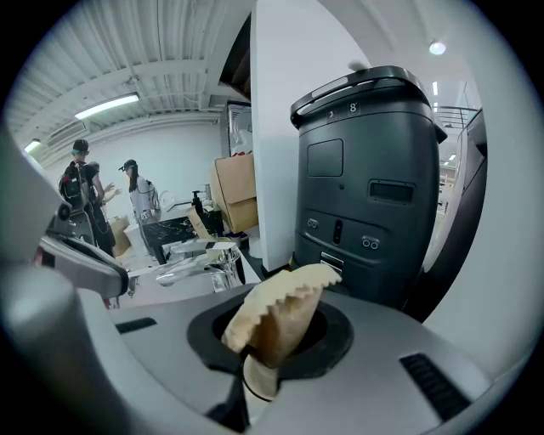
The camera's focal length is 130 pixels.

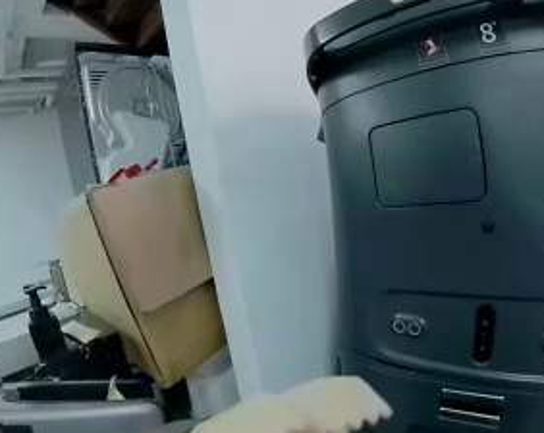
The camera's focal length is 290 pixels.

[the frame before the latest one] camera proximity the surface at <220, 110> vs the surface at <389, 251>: the surface at <389, 251>
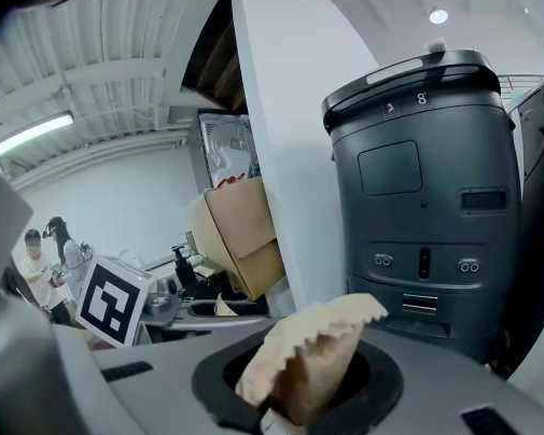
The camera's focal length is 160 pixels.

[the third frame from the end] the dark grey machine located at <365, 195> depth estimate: 32.1 cm
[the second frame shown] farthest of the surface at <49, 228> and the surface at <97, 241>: the surface at <49, 228>
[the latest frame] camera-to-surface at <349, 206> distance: 46.0 cm
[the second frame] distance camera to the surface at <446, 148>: 37.3 cm
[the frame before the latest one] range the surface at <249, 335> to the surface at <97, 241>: 36.9 cm
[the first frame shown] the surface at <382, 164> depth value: 26.4 cm
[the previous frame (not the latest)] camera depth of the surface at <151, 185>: 55.9 cm
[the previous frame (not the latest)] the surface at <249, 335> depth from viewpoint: 57.4 cm
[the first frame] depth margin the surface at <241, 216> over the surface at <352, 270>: 41.1 cm
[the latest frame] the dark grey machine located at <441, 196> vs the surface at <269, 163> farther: the surface at <269, 163>
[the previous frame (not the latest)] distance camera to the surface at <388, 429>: 45.2 cm
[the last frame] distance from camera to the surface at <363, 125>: 36.3 cm
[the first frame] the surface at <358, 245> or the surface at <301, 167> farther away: the surface at <301, 167>
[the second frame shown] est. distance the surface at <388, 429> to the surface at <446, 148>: 50.0 cm
